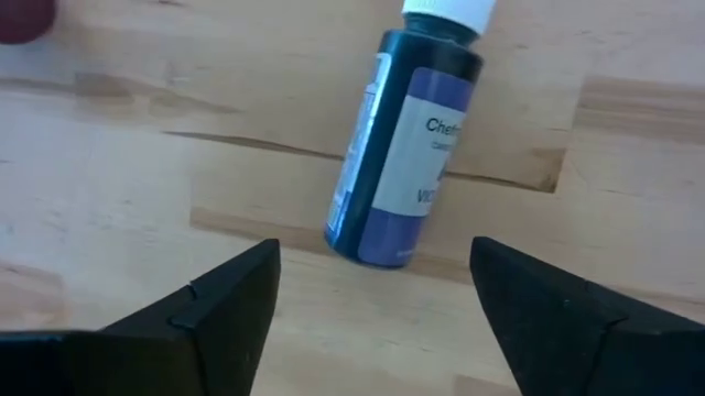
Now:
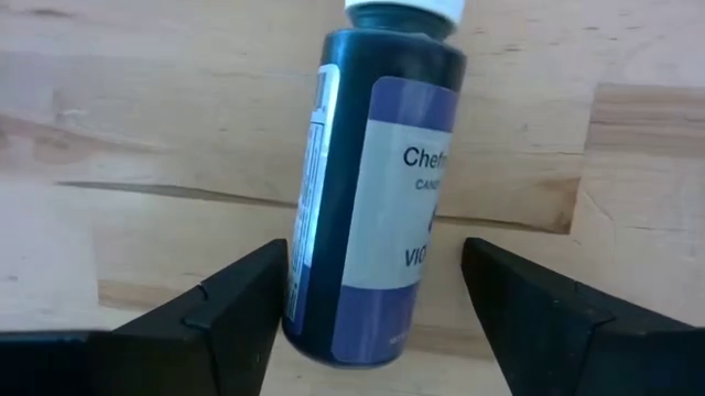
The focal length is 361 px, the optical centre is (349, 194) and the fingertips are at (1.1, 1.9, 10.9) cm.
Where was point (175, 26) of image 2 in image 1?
[264, 18]
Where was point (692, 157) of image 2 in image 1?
[656, 138]
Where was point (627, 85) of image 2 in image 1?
[609, 78]
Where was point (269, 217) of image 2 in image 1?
[320, 165]
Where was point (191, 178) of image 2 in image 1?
[262, 133]
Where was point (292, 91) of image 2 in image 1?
[353, 69]
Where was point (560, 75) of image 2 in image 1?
[556, 68]
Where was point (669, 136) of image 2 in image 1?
[638, 120]
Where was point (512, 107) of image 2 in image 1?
[517, 92]
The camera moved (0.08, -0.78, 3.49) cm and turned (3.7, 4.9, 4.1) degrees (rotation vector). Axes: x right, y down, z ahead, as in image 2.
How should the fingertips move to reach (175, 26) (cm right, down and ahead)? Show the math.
In image 1: (264, 18)
Lens distortion: small
With the camera's turn undone = (264, 18) rotated by (-3.7, -4.9, -4.1) degrees = (222, 50)
Shift in x = 222 - 175 = 47 px
Pixels from centre = 222 - 349 = -127 px
Depth = (focal length * move right - pixels from centre * move ahead) / shift = (361 * 0.08 - (-127) * 3.49) / 47 = (28.88 - (-443.23)) / 47 = 472.11 / 47 = 10.0 cm
Right of the camera = (x - centre x) * depth / focal length = (175 - 349) * 10.0 / 361 = -4.8 cm
Down from the camera = (y - centre y) * depth / focal length = (26 - 194) * 10.0 / 361 = -4.7 cm
From the fingertips = (right, down, depth) - fingertips = (-4.8, -4.7, 10.0) - (1.1, 1.9, 10.9) = (-5.9, -6.6, -0.9) cm
Between the fingers? no
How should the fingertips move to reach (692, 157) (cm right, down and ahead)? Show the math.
In image 1: (656, 138)
Lens distortion: small
With the camera's turn undone = (656, 138) rotated by (-3.7, -4.9, -4.1) degrees = (600, 145)
Shift in x = 600 - 692 = -92 px
Pixels from centre = 600 - 349 = 251 px
Depth = (focal length * move right - pixels from centre * move ahead) / shift = (361 * 0.08 - 251 * 3.49) / (-92) = (28.88 - 875.99) / (-92) = -847.11 / (-92) = 9.2 cm
Right of the camera: about 8.9 cm
Down from the camera: about -1.0 cm
From the fingertips = (right, down, depth) - fingertips = (8.9, -1.0, 9.2) - (1.1, 1.9, 10.9) = (7.8, -2.9, -1.7) cm
Between the fingers? no
